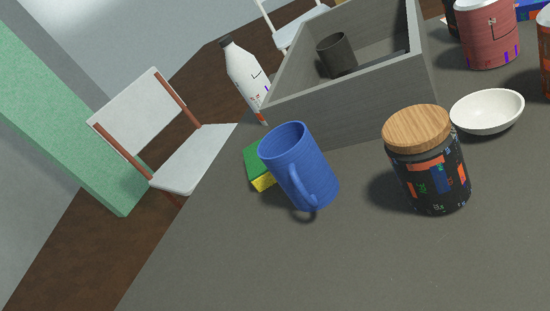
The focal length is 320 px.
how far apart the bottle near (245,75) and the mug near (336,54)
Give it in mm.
203 mm.
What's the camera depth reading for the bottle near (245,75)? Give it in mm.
691 mm.
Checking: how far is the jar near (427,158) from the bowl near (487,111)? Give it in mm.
200 mm.
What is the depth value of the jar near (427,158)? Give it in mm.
320 mm.
